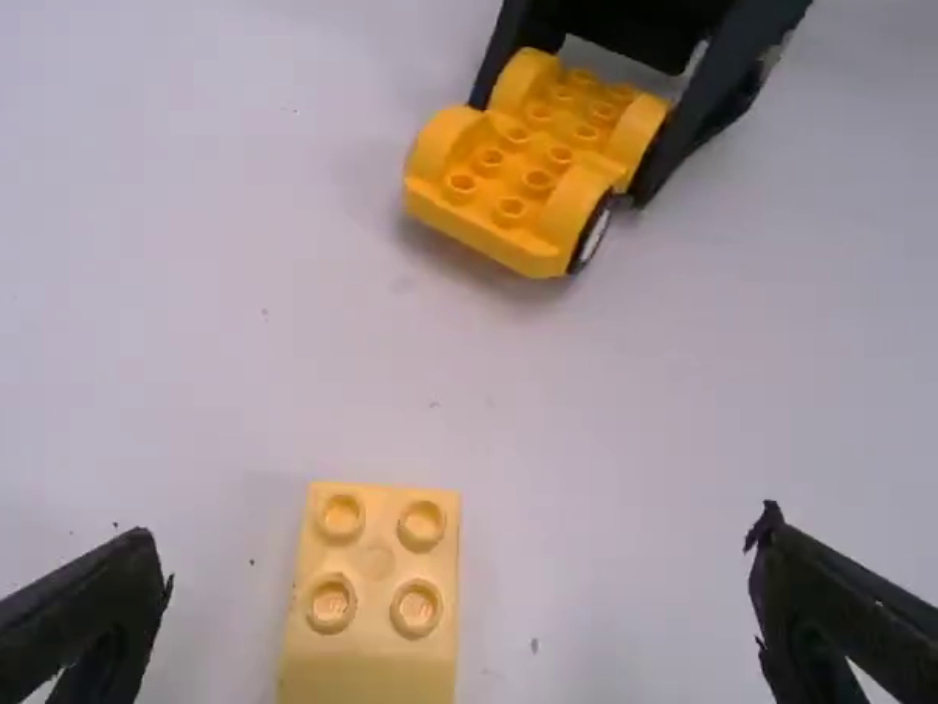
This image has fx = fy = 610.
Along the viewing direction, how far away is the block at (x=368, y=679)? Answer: 4.2 inches
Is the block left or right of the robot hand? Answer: left
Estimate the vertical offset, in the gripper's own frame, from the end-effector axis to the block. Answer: down 1.1 inches
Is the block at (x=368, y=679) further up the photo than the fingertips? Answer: no
